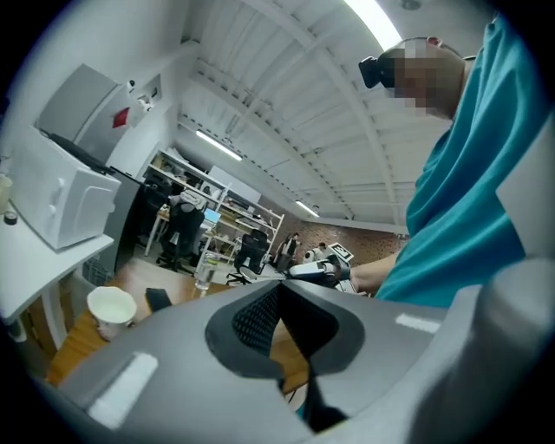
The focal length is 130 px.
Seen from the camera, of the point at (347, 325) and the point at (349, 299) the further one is the point at (349, 299).
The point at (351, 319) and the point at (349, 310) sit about 8mm from each other.
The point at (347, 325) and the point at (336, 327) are 7mm apart.
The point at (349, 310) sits 58mm from the camera.
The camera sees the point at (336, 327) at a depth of 51mm.
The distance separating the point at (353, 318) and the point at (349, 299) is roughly 18mm.
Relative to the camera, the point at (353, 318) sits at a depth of 51mm.
